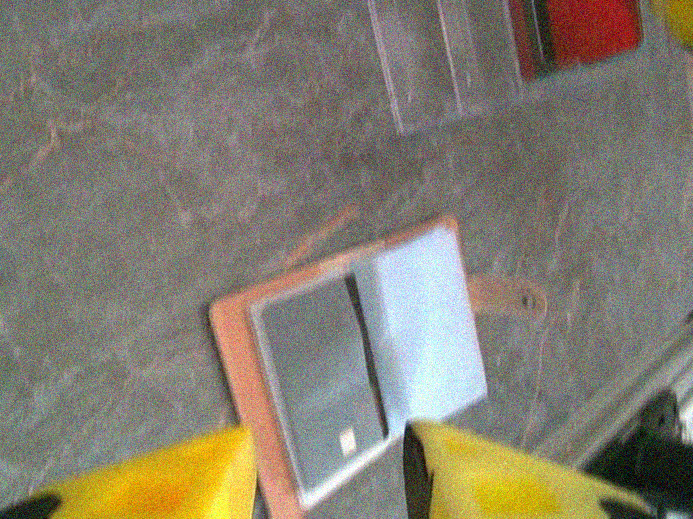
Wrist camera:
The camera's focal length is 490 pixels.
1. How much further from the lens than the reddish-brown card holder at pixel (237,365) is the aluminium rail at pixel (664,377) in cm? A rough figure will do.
31 cm
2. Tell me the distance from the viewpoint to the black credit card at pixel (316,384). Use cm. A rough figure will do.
21 cm
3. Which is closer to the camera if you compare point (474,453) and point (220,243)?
Point (474,453)
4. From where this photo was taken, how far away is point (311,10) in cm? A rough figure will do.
23 cm
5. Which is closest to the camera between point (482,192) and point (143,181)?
Point (143,181)
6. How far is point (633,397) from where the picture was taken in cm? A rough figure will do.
46 cm
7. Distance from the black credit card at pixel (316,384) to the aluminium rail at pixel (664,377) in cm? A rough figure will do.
45 cm
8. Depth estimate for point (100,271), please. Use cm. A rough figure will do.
17 cm
